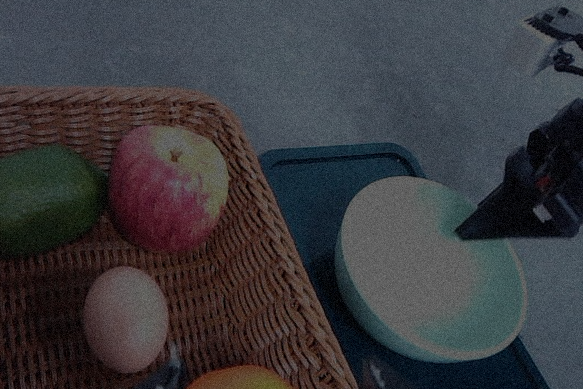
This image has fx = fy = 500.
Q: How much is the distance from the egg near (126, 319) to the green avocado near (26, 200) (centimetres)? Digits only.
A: 8.1
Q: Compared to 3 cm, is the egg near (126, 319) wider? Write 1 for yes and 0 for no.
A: 1
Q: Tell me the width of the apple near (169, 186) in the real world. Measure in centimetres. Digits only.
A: 6.9
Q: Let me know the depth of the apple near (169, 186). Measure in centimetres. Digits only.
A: 27.9
